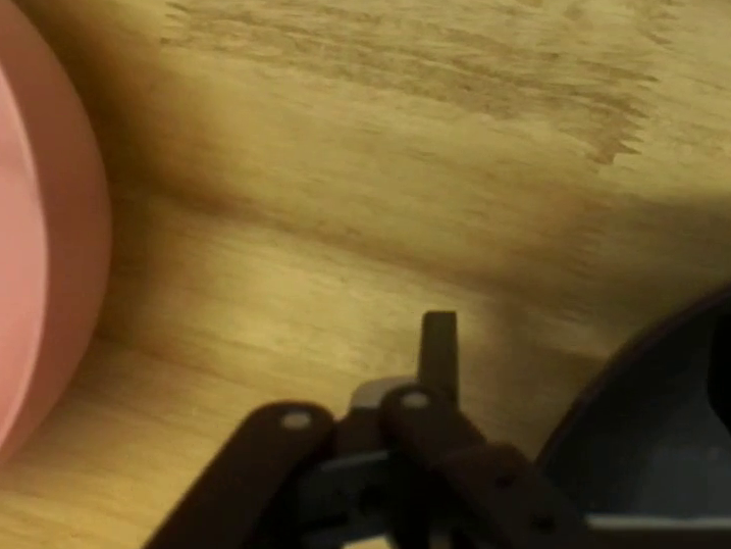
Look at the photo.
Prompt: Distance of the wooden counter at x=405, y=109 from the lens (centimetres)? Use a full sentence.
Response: The z-distance from the camera to the wooden counter at x=405, y=109 is 20.6cm.

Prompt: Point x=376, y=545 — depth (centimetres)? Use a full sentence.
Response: From where the picture was taken, point x=376, y=545 is about 23.2cm away.

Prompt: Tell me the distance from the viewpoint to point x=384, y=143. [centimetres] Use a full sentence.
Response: From where the picture was taken, point x=384, y=143 is about 20.9cm away.

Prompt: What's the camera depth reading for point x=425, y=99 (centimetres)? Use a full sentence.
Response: In camera coordinates, point x=425, y=99 has a depth of 20.4cm.

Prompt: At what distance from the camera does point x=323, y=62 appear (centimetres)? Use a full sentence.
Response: The camera is separated from point x=323, y=62 by 20.9cm.

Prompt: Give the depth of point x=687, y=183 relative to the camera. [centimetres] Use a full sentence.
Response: The picture puts point x=687, y=183 at a depth of 19.1cm.

